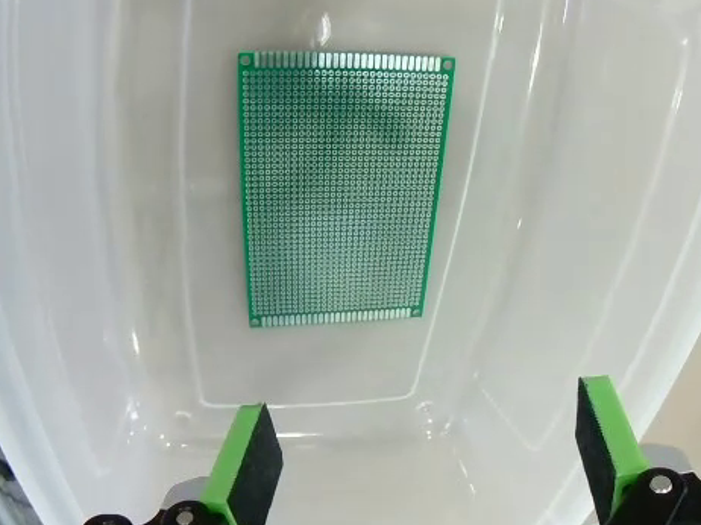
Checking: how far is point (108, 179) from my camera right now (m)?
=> Around 0.201 m.
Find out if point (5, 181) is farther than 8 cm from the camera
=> yes
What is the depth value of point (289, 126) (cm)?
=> Approximately 20.3 cm.
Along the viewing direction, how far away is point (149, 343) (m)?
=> Roughly 0.244 m from the viewpoint.
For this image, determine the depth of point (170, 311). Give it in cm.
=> It's roughly 23.7 cm from the lens.
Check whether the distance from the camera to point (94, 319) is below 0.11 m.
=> no
